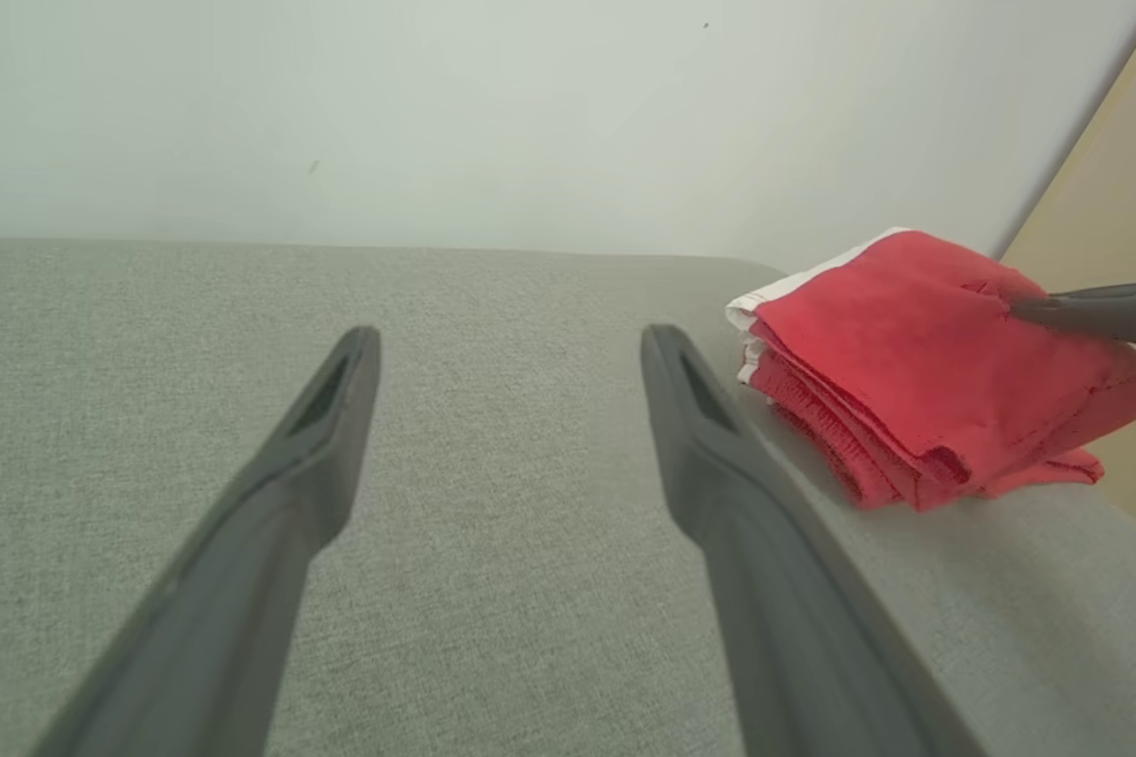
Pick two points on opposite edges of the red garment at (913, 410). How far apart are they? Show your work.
Physical size ≈ 15.8 cm
Edges: (850, 493), (1020, 274)
Size in the image = sqrt((1020 - 850)^2 + (493 - 274)^2) = 277 px
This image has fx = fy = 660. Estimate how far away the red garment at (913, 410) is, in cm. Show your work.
Depth = focal length * physical size / size in the image = 660 * 15.8 / 277 = 37.6 cm
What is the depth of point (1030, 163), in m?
1.142
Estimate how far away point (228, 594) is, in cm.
6.3
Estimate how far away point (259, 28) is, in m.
0.516
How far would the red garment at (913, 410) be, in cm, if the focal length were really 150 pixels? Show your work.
Depth = focal length * physical size / size in the image = 150 * 15.8 / 277 = 8.6 cm
